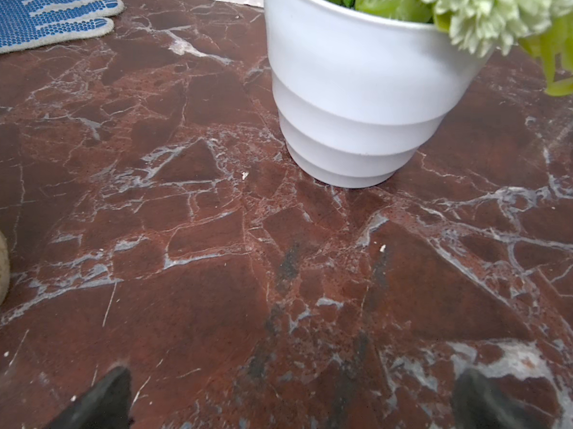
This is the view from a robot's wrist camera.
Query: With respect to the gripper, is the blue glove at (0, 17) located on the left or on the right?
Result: The answer is left.
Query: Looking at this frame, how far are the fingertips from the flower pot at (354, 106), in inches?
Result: About 4.5 in straight-line.
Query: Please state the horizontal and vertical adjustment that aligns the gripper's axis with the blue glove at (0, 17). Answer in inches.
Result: Move the gripper 11.1 in left and 3.7 in up.
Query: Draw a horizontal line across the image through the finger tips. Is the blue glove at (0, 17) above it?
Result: Yes.
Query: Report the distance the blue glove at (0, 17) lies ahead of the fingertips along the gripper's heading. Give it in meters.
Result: 0.288 m or so.
